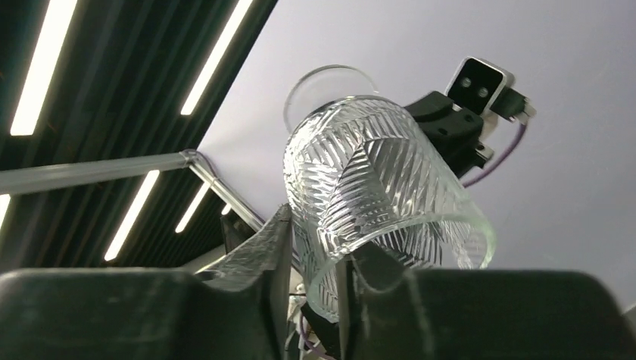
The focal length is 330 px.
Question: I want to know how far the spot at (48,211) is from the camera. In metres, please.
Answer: 2.340 m.

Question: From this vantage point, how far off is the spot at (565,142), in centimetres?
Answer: 61.5 cm.

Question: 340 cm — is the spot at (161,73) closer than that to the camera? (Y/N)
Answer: Y.

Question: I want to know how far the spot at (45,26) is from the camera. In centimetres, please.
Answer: 137.6 cm.

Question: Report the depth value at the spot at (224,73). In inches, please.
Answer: 97.3 in.

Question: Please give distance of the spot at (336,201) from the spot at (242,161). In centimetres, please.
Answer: 79.2 cm.

